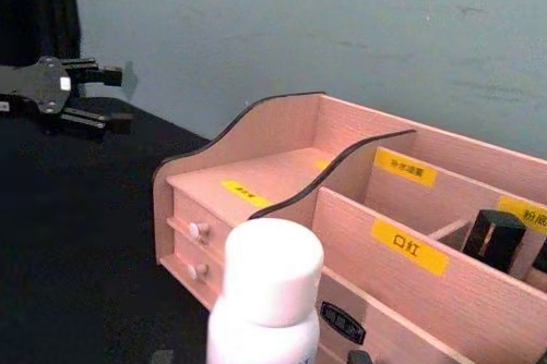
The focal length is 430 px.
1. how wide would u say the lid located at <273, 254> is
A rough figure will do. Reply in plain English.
The lid located at <273, 254> measures 3 centimeters across.
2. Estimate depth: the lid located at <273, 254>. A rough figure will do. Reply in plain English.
The depth of the lid located at <273, 254> is 15 centimeters.
